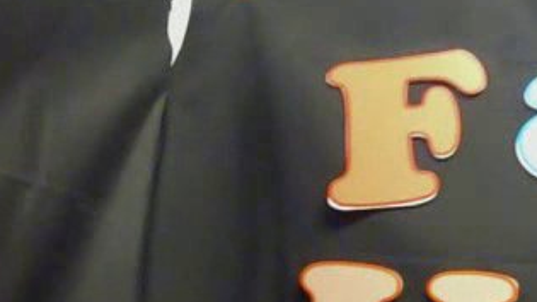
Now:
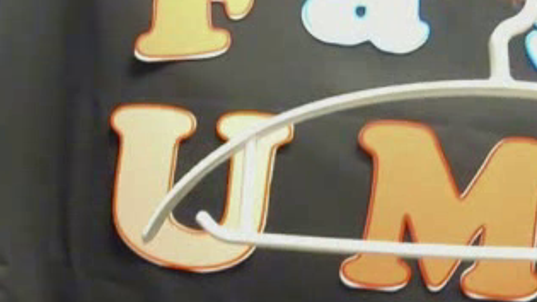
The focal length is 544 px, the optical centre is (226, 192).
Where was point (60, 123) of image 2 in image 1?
[239, 279]
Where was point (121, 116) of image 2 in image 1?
[313, 275]
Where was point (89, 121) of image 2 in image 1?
[273, 278]
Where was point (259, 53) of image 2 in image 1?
[472, 198]
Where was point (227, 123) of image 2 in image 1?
[440, 284]
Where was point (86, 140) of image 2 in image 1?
[268, 299]
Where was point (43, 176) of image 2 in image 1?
out of view
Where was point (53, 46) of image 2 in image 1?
[232, 188]
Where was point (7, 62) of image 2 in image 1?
[180, 203]
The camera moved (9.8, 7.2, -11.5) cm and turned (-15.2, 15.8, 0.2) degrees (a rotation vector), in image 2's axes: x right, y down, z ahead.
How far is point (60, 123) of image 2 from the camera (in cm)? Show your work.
Same point in image 1: (239, 279)
Lens distortion: too large to triangulate
Estimated depth ~ 107.7 cm
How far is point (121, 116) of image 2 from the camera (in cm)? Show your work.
Same point in image 1: (313, 275)
Lens distortion: too large to triangulate
Estimated depth ~ 100.9 cm
